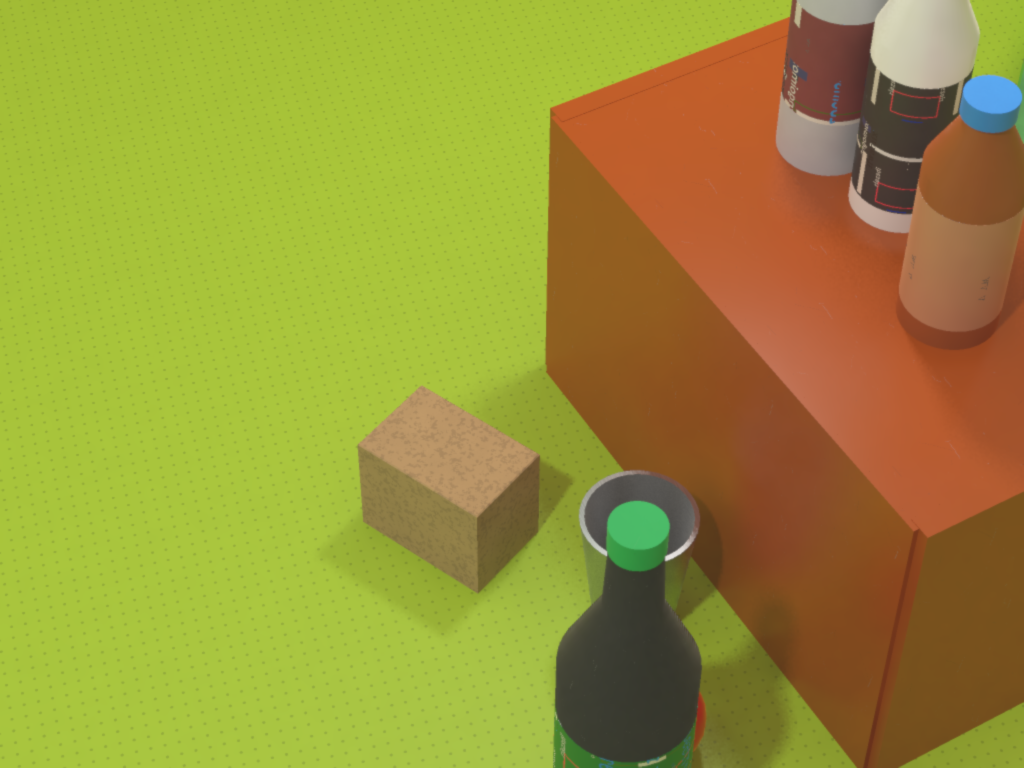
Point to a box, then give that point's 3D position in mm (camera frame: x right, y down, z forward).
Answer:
[449,488], at (-38, 64, 1406)

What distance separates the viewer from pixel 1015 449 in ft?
4.023

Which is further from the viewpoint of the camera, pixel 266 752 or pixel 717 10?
pixel 717 10

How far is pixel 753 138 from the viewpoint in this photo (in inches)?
54.78

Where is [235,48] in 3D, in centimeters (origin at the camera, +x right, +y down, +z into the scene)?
(-21.9, -26.5, 180.8)

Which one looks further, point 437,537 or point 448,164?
point 448,164

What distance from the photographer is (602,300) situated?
1441mm

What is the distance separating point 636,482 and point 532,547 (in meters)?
0.113

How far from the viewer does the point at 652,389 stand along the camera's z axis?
1.424m

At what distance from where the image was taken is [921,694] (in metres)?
1.312

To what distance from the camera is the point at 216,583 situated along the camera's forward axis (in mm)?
1456

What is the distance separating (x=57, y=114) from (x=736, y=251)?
656mm

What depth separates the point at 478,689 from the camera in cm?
140.2

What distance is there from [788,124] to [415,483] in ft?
1.037

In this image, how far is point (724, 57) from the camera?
1441 mm

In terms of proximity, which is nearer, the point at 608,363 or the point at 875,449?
the point at 875,449

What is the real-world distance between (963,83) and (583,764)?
0.427m

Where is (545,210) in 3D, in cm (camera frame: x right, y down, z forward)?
(2.5, -12.8, 168.5)
